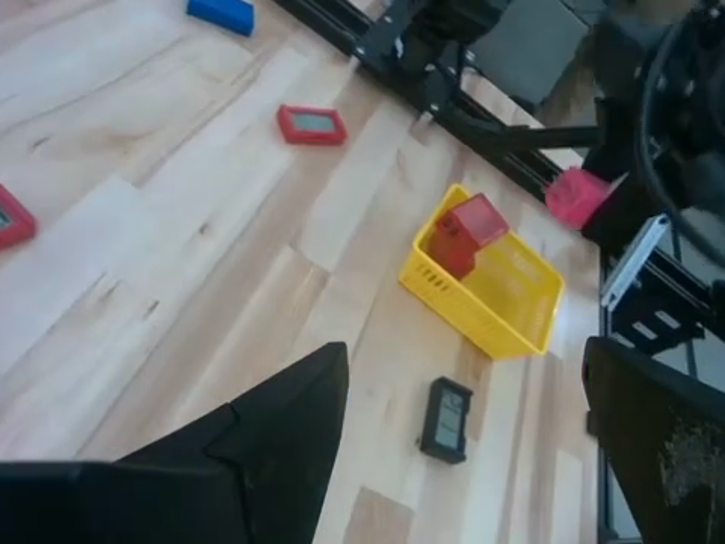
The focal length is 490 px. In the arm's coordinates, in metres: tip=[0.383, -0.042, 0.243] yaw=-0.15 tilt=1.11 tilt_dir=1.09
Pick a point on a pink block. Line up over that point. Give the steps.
Pink block: at (577, 194)
Spot straight below the gripper: (209, 540)
Gap right in the picture ≈ 0.155 m
Gap up in the picture ≈ 0.206 m
Picture right, in the arm's axes = (cos(yaw), sin(yaw)) = (cos(-0.15), sin(-0.15)) = (0.989, -0.149)
Picture up, in the arm's axes = (-sin(yaw), cos(yaw)) = (0.149, 0.989)
Move = gap right * picture right + gap up * picture up = 0.155 * (0.989, -0.149) + 0.206 * (0.149, 0.989) = (0.184, 0.181) m
Target = tip + move = (0.383, -0.042) + (0.184, 0.181) = (0.567, 0.139) m
Length of the move = sqrt(0.184^2 + 0.181^2) = 0.258 m
Lined up before moving (within 0.02 m)? 0.258 >= 0.02, so no
